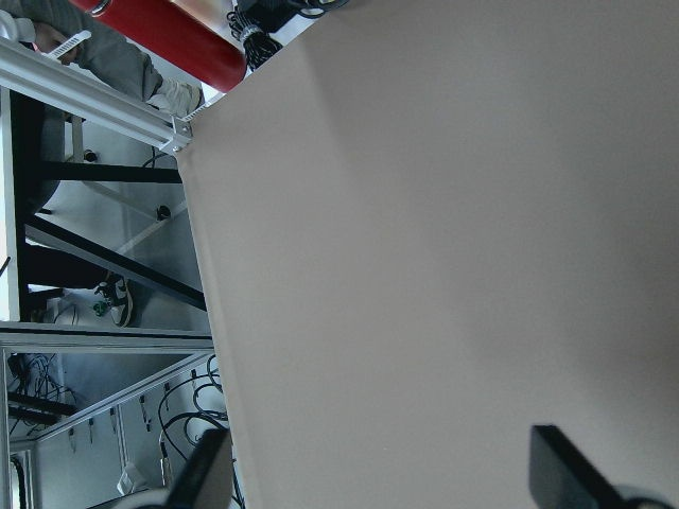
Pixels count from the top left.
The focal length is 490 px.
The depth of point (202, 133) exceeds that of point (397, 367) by 16.5 centimeters.
